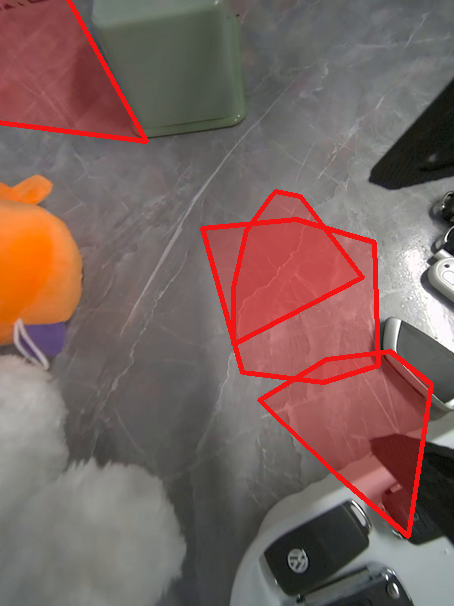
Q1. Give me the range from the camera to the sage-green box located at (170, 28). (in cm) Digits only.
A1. 24.0

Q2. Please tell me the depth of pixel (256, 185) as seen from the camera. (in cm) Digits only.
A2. 28.6

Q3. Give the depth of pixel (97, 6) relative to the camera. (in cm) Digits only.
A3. 24.7

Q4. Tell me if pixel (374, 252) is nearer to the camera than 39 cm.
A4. Yes.

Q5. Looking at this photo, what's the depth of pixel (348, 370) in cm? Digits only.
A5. 21.9

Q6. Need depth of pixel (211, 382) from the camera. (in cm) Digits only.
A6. 23.1

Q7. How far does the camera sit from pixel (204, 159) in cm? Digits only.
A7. 30.7

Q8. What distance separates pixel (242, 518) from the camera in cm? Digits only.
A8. 19.9

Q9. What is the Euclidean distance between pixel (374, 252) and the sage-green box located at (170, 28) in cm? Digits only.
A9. 26.2

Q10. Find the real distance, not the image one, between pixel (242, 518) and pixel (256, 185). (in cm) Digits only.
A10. 30.0

